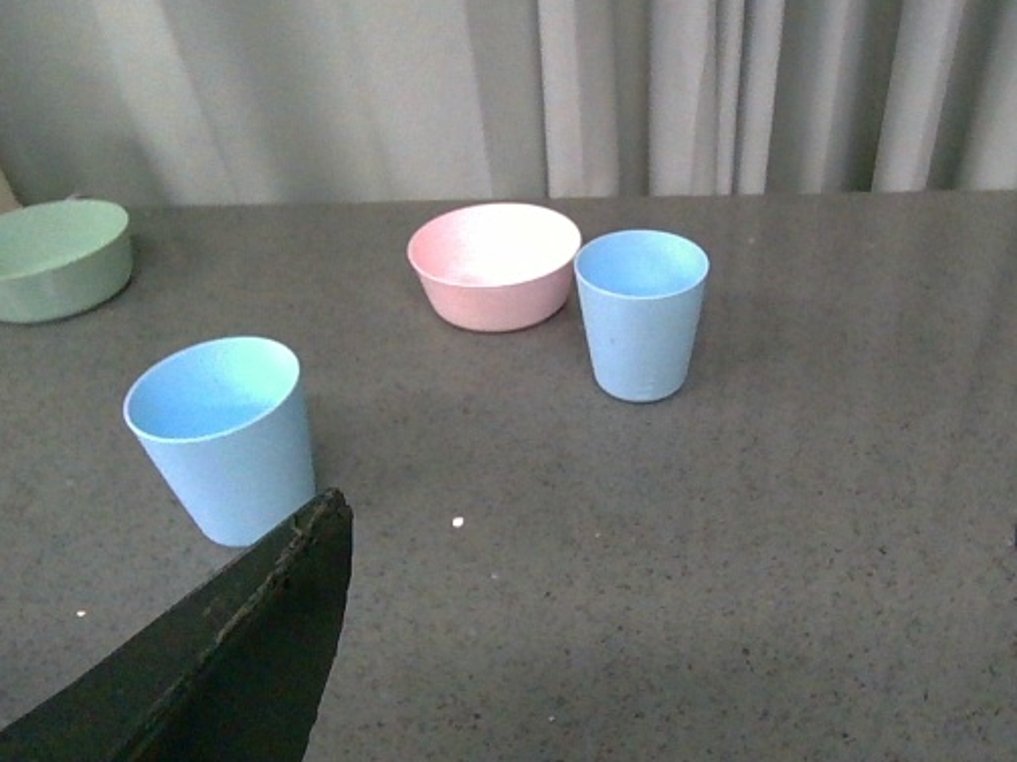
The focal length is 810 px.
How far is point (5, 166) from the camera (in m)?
0.705
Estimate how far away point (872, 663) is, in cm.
33.9
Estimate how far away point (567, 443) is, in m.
0.455
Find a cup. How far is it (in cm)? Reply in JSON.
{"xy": [217, 413], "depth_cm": 40.5}
